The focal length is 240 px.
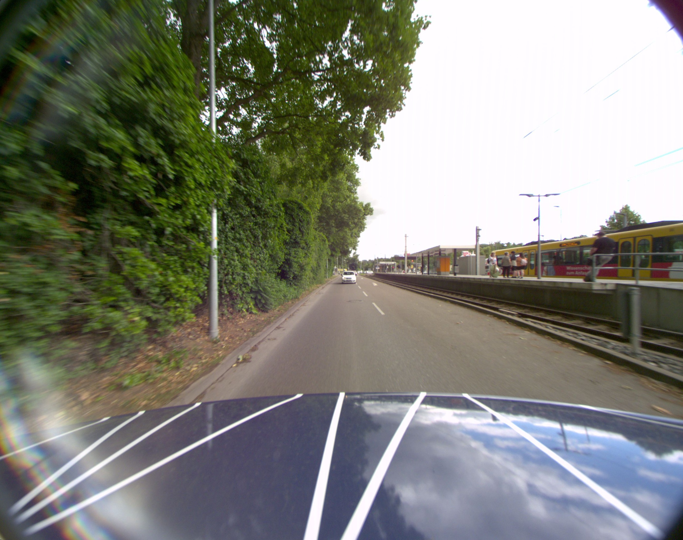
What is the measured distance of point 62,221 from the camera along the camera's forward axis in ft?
8.71

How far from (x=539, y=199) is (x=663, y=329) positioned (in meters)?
7.37

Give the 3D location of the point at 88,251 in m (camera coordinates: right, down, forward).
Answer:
(-3.00, -0.25, 2.83)

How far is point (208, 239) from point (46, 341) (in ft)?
9.01

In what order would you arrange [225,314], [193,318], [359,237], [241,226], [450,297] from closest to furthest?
1. [193,318]
2. [225,314]
3. [241,226]
4. [450,297]
5. [359,237]

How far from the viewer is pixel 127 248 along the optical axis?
314 cm

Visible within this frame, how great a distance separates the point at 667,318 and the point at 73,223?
12357 millimetres

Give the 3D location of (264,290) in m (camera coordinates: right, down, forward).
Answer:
(-2.39, 0.55, 7.35)

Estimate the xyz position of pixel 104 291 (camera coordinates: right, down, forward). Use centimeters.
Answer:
(-276, 22, 278)

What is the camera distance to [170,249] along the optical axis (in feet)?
12.8

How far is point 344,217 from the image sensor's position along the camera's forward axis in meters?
27.5

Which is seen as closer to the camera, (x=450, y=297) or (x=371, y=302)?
(x=371, y=302)

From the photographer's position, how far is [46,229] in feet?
8.09

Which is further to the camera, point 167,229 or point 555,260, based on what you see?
point 555,260

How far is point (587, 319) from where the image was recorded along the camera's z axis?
8035mm

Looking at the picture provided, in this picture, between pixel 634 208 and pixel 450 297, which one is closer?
pixel 450 297

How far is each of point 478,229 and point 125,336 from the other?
33731 mm

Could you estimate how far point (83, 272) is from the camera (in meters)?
2.72

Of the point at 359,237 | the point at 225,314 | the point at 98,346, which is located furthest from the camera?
the point at 359,237

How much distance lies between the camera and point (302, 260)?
12770 millimetres

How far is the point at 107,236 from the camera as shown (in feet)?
9.71

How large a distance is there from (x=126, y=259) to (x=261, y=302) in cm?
433

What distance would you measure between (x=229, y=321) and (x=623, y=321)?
24.8 feet
